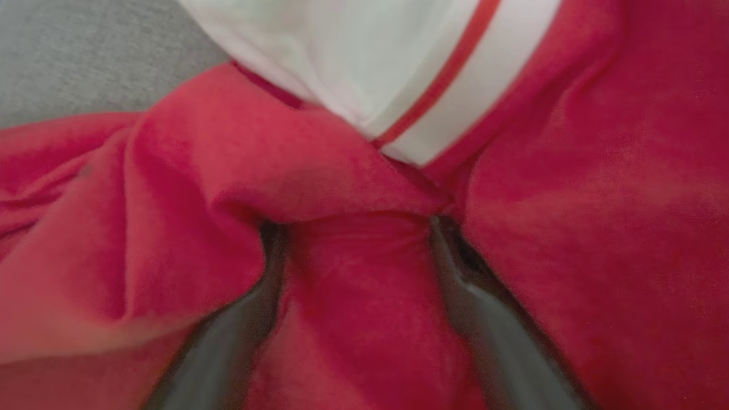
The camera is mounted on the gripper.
Q: How far does the camera sit from the spot at column 21, row 111? No need to be exact. Reply in plain English.
A: I'd say 4 in.
Q: Estimate how far from the lens the spot at column 9, row 112 is. No need to be exact. Reply in plain English.
A: The spot at column 9, row 112 sits about 4 in away.
Q: Any idea how far the spot at column 210, row 373 is from the spot at column 9, row 112? No need to be exact. Reply in plain English.
A: Straight line: 5 in.
Q: What depth would a depth sensor at the camera report for the spot at column 458, row 305? No need to be exact. Reply in plain English.
A: 3 in or so.
